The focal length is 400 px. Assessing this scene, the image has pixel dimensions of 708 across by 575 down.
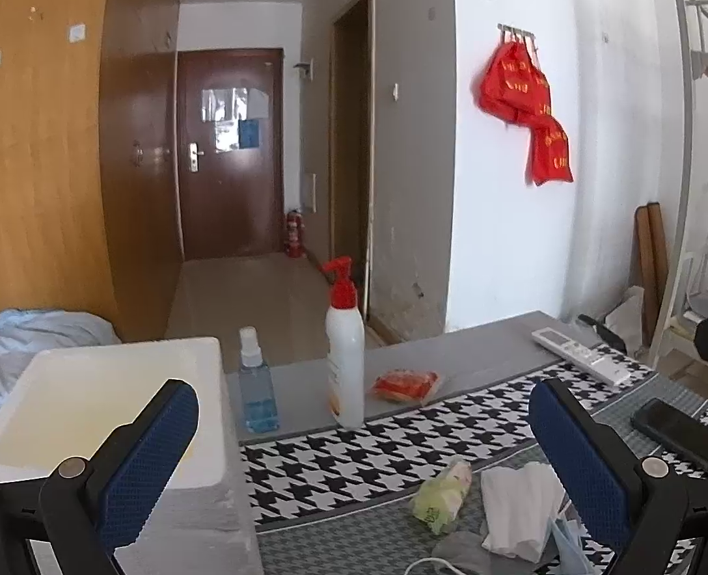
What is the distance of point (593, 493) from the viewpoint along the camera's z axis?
6.9 cm

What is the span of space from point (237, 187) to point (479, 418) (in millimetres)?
3544

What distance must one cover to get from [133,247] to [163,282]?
790 mm

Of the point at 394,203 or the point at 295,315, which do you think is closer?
the point at 394,203

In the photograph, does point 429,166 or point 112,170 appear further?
point 429,166

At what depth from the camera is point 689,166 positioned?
0.985m

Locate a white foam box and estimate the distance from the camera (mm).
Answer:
(175, 549), 182 mm

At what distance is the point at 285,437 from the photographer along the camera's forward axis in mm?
433

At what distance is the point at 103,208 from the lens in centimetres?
112.6

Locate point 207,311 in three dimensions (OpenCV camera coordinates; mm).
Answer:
(-977, 170, 2548)

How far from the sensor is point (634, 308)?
1.842 meters

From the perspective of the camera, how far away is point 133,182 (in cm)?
159.4

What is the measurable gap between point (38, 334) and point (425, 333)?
5.108 feet

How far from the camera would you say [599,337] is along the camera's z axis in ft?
5.238

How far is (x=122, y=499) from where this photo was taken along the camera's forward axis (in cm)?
6.5

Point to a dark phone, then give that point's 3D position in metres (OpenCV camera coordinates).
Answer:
(685, 435), at (0.404, 0.191, 0.342)

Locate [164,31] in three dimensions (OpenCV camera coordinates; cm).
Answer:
(-138.3, -181.7, 221.7)

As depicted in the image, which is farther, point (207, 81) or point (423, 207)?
point (207, 81)

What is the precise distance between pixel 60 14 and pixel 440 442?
1.581m
